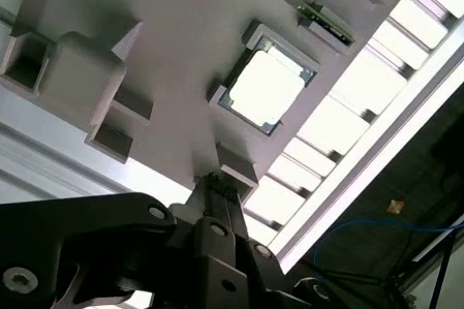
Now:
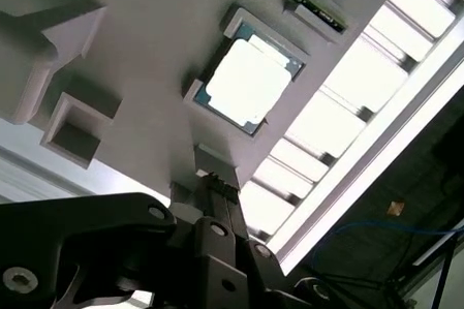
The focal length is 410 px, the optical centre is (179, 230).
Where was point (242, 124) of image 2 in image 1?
[260, 125]
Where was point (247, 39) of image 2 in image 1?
[266, 51]
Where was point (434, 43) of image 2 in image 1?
[429, 54]
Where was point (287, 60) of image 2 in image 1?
[301, 69]
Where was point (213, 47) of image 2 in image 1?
[236, 57]
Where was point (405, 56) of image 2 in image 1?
[404, 64]
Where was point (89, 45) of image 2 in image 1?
[126, 55]
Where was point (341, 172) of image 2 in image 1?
[346, 168]
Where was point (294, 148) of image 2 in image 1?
[305, 146]
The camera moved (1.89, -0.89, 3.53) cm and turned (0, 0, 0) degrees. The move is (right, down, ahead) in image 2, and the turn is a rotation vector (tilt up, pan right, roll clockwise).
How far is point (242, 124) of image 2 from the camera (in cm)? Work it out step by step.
Match in image 1: (260, 125)
Lens distortion: small
Without the rotation = (260, 125) rotated by (0, 0, 0) degrees = (260, 125)
Disparity in x = 260 - 242 = 18 px
Pixels from centre = 260 - 179 = 81 px
Depth = (focal length * move right - pixels from centre * move ahead) / disparity = (410 * 1.89 - 81 * 3.53) / 18 = (774.9 - 285.93) / 18 = 488.97 / 18 = 27.2 cm
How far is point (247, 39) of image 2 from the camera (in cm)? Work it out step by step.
Match in image 1: (266, 51)
Lens distortion: small
Without the rotation = (266, 51) rotated by (0, 0, 0) degrees = (266, 51)
Disparity in x = 266 - 247 = 19 px
Pixels from centre = 266 - 179 = 87 px
Depth = (focal length * move right - pixels from centre * move ahead) / disparity = (410 * 1.89 - 87 * 3.53) / 19 = (774.9 - 307.11) / 19 = 467.79 / 19 = 24.6 cm
